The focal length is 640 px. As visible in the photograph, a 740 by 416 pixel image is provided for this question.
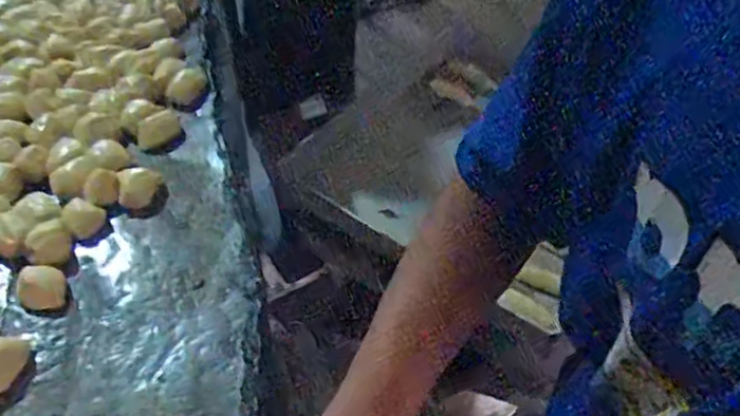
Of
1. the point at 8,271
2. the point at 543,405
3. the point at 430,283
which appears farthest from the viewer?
the point at 8,271

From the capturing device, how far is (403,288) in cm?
43.1

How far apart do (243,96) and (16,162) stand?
23.3cm

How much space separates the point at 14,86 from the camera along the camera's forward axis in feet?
2.232

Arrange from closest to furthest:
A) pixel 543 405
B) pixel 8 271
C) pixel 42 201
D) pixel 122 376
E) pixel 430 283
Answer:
pixel 543 405, pixel 430 283, pixel 122 376, pixel 8 271, pixel 42 201

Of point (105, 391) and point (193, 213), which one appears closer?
point (105, 391)

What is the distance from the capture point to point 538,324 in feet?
1.283

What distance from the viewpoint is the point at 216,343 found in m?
0.487

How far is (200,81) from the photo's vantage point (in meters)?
0.708

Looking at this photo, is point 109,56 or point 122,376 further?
point 109,56

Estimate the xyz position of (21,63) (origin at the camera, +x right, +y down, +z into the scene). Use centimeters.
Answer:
(-38.2, -15.8, 70.3)

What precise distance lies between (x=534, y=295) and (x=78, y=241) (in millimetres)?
387

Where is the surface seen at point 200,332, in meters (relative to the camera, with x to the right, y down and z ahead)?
(-0.131, 0.096, 0.494)

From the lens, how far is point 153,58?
70.3 cm

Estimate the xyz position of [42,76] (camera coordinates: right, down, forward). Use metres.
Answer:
(-0.355, -0.143, 0.694)

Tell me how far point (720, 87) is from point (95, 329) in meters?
0.462

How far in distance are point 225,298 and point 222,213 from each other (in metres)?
0.094

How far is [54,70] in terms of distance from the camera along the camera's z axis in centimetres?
70.1

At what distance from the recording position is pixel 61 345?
483 mm

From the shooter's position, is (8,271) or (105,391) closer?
(105,391)

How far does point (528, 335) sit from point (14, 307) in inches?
15.41

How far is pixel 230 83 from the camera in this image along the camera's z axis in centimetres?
71.5

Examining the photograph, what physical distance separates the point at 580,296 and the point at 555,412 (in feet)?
0.231
